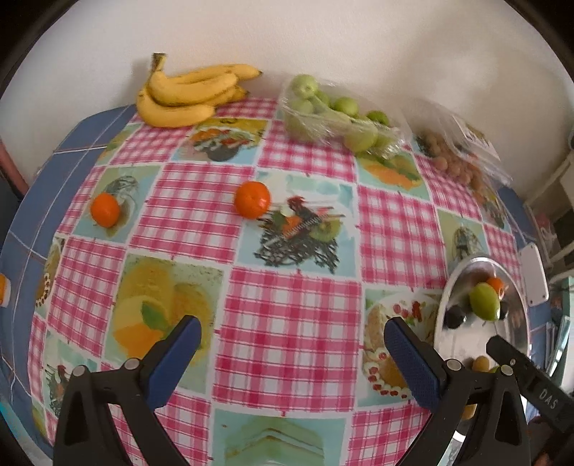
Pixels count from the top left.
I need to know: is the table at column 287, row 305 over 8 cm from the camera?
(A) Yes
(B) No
A
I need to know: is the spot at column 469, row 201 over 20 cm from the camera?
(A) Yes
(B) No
A
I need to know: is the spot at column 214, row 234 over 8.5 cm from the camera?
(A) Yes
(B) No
A
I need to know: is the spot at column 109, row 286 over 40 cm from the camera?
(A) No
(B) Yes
A
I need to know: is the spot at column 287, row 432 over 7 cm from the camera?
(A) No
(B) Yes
B
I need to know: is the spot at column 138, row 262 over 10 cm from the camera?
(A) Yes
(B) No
A
